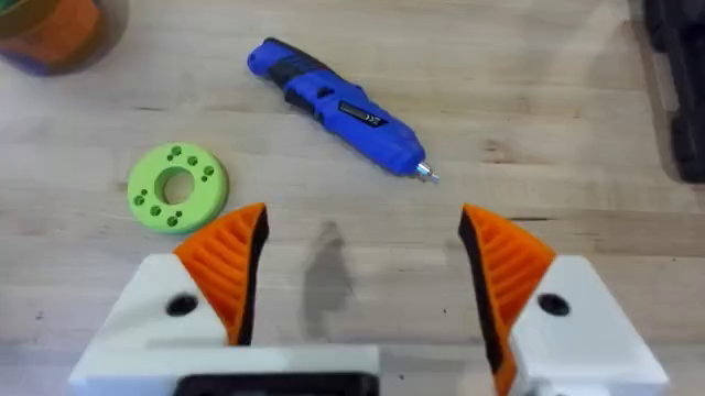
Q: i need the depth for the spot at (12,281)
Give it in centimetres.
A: ~39 centimetres
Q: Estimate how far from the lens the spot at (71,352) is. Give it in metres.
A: ~0.39 metres
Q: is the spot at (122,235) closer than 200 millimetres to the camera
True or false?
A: false
